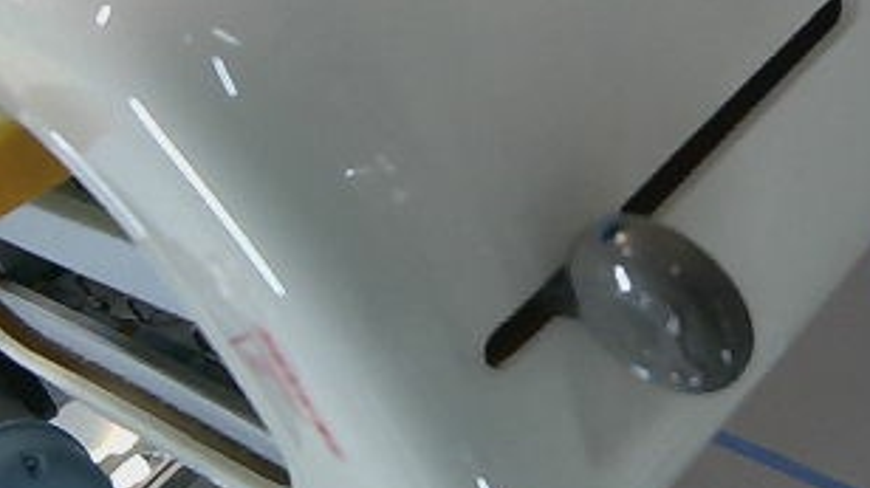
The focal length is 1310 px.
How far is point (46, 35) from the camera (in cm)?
14.6
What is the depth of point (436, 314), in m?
0.149
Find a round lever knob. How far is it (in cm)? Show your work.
Location: (656, 300)
Edges: (588, 234), (734, 379)
Size in pixels = √((734 − 588)² + (379 − 234)²) = 206 px
Physical size ≈ 2.2 cm
Distance from the camera = focal length × physical size / size in pixels = 1310 × 2.2 / 206 = 14.0 cm
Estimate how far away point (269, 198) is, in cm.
14.0
